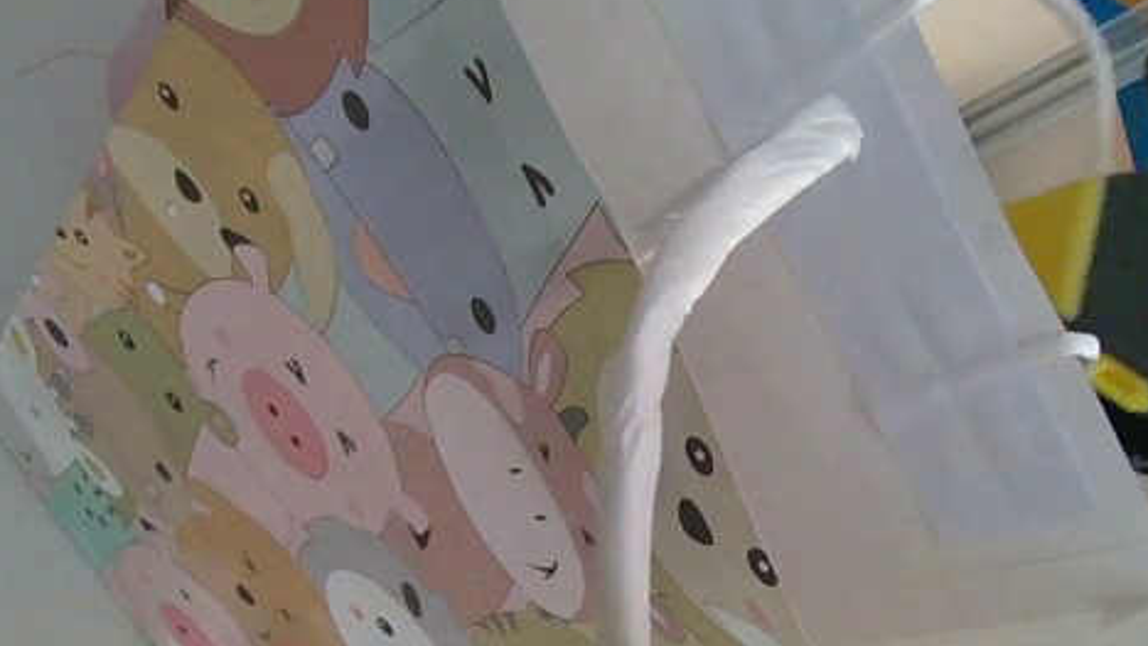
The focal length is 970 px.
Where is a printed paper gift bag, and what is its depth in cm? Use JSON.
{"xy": [296, 372], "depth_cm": 16.9}
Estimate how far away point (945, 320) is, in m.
0.215
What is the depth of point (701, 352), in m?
0.249
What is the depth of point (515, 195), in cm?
11.6
